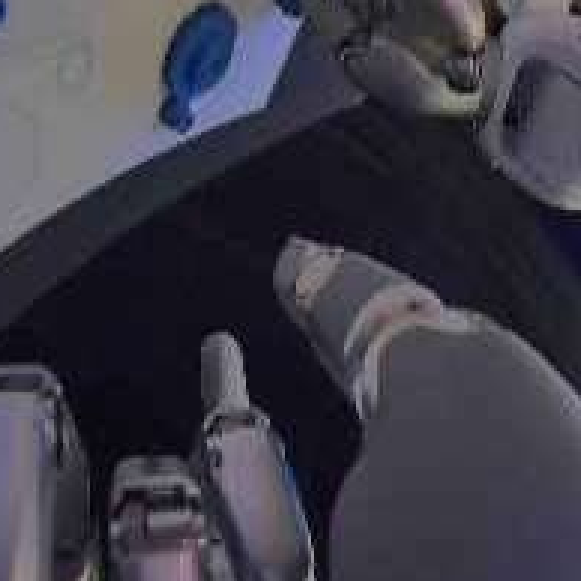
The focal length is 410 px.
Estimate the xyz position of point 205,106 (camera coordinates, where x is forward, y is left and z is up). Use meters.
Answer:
(0.362, 0.078, 0.136)

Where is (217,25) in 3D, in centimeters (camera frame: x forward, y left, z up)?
(27.3, 5.3, 15.2)

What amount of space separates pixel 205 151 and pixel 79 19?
0.868 ft

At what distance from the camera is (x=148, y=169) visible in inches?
14.71

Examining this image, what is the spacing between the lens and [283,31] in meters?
0.379

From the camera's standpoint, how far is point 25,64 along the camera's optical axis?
17.4 cm

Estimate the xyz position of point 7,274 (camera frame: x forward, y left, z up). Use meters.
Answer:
(0.271, 0.213, 0.021)

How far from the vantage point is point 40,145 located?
217 mm

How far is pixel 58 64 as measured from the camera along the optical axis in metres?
0.194

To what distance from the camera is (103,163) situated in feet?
0.931

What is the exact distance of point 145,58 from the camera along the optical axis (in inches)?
9.97

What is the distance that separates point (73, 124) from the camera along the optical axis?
0.765 ft

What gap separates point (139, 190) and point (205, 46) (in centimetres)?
14.7

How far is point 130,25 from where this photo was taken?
222 mm
